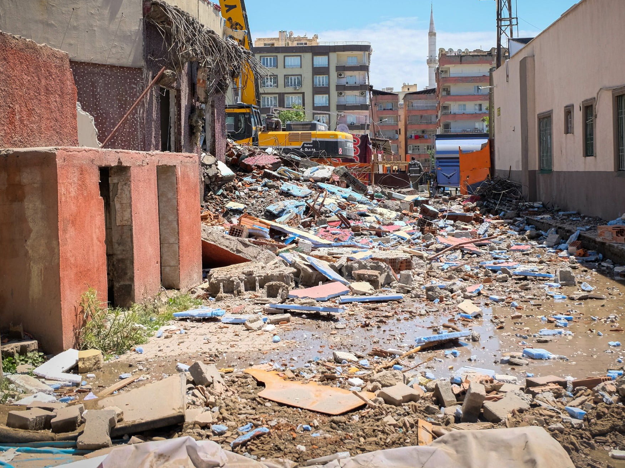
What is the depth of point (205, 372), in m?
4.637
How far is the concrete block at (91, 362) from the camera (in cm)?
511.7
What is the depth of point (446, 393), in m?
4.230
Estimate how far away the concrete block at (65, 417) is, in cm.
375.8
